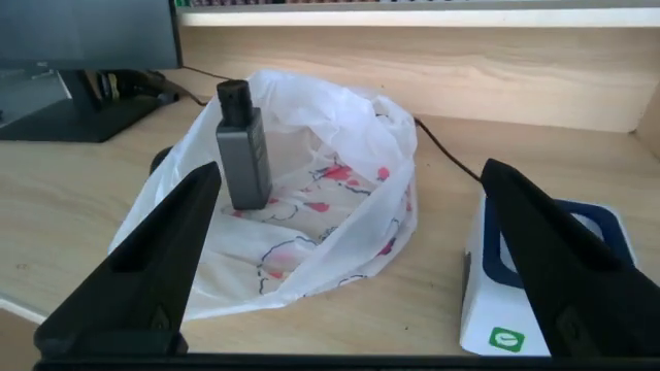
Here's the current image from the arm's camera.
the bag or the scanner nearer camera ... The scanner
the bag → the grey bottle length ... 5.2 in
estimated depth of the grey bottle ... 13.3 in
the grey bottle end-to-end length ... 5.4 in
